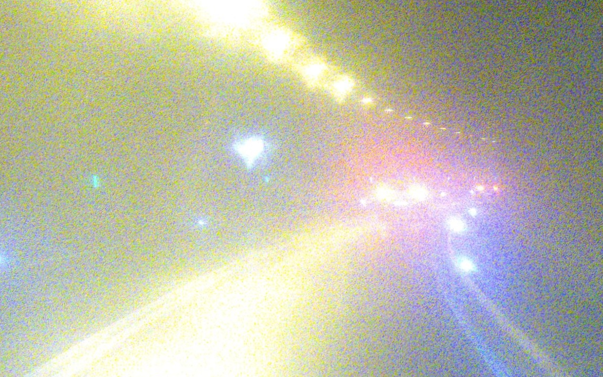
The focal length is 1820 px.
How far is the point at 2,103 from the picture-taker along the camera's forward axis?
117 ft

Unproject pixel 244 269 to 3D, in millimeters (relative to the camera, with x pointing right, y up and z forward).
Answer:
(-921, -1307, 29507)

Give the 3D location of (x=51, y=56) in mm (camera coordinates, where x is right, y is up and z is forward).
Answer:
(-5266, 2768, 38494)

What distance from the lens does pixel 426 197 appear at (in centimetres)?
6764

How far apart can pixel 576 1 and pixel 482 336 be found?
783cm

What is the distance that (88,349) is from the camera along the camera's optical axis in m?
15.9

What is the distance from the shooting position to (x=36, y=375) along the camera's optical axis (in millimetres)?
13514

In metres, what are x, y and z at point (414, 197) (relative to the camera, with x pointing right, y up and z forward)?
(4.19, -0.31, 67.72)

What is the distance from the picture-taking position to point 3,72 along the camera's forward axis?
35137mm

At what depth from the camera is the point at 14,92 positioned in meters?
36.6

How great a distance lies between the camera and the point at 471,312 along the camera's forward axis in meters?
21.0

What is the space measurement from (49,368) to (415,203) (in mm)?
53702

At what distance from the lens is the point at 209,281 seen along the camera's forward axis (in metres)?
26.3

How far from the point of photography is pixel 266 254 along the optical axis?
118 feet
